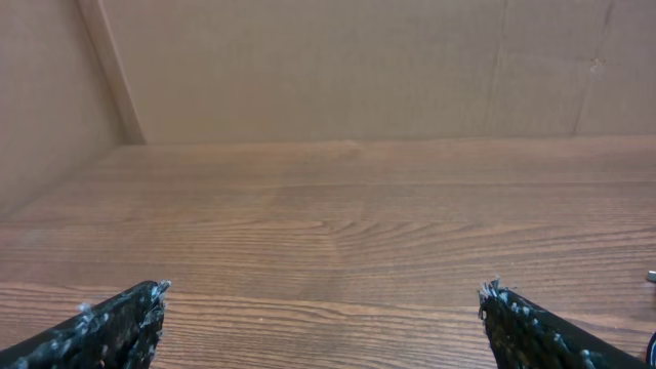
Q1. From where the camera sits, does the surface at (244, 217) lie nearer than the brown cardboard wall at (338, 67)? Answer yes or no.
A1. Yes.

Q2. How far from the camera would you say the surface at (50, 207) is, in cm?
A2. 50.1 centimeters.

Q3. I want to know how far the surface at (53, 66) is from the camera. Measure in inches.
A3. 22.5 inches.

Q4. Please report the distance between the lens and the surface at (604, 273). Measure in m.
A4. 0.305 meters.

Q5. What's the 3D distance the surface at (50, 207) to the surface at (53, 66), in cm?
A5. 25.7 centimeters.

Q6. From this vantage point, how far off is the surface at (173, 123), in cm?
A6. 65.8 centimeters.

